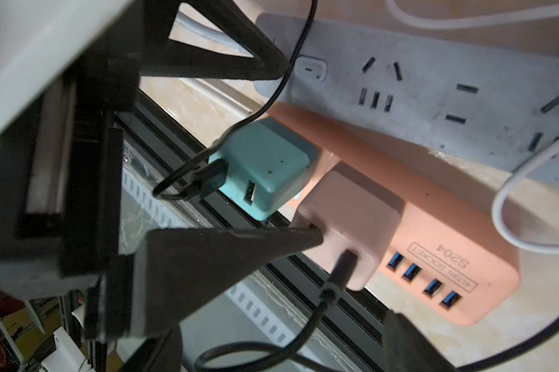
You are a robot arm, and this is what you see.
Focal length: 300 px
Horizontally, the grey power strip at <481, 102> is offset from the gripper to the right.
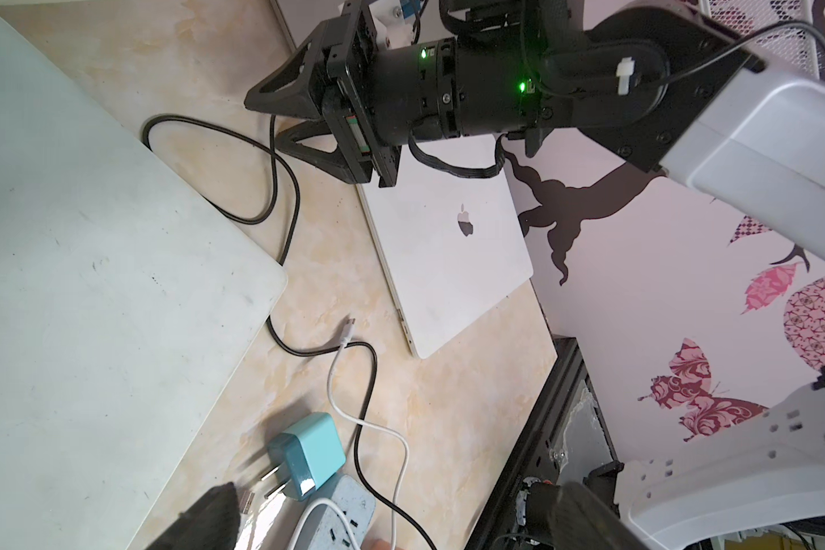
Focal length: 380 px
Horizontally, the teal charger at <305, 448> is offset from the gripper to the left.
